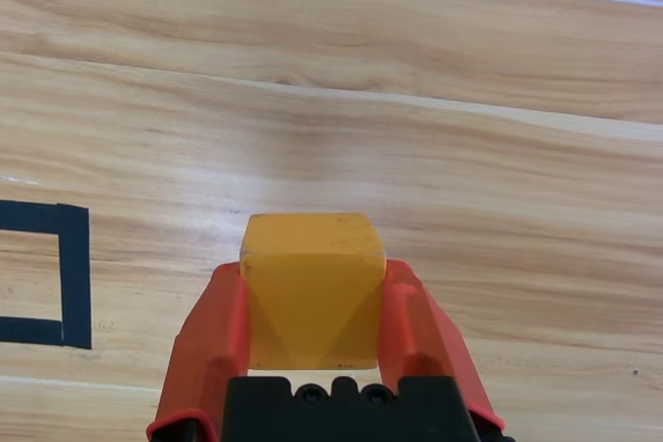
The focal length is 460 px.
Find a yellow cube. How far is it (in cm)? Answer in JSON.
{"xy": [311, 266], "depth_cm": 12.8}
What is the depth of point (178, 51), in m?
0.261
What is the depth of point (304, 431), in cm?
7.2
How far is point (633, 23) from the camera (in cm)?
26.1
